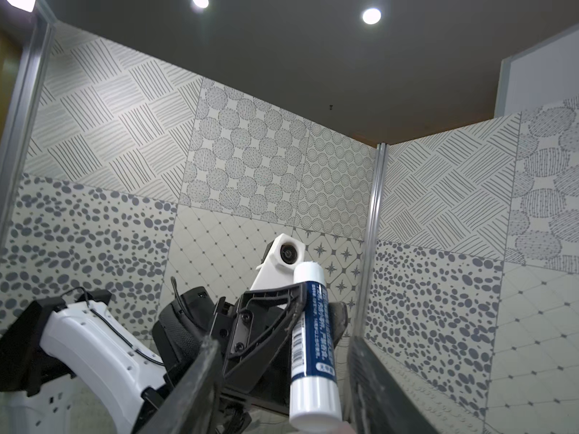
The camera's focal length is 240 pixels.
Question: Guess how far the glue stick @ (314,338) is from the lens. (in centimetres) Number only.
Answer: 14

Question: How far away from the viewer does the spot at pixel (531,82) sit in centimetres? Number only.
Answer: 70

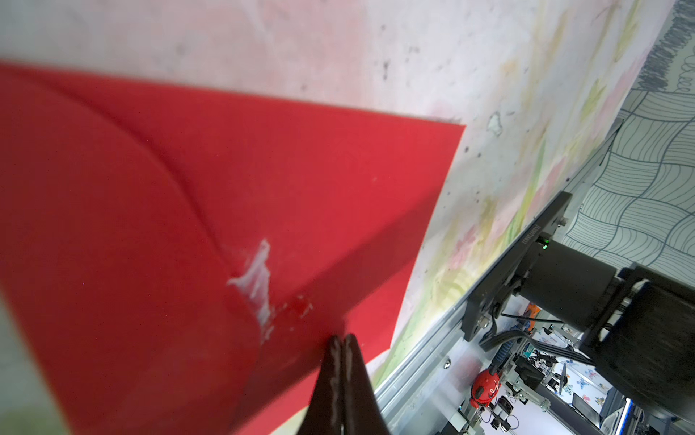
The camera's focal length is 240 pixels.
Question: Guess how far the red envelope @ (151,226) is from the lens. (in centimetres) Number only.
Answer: 4

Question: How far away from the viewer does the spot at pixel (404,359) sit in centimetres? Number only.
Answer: 17

